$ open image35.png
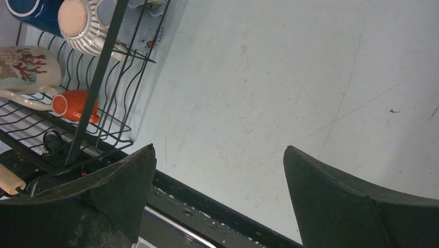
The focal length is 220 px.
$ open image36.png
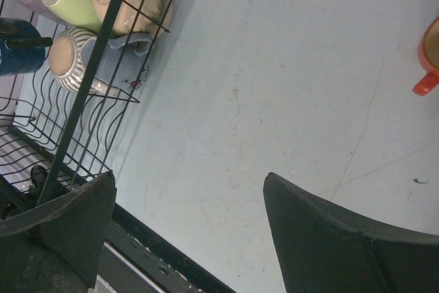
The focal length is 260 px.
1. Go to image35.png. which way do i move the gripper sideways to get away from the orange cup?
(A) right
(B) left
(A) right
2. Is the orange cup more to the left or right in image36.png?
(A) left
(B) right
(B) right
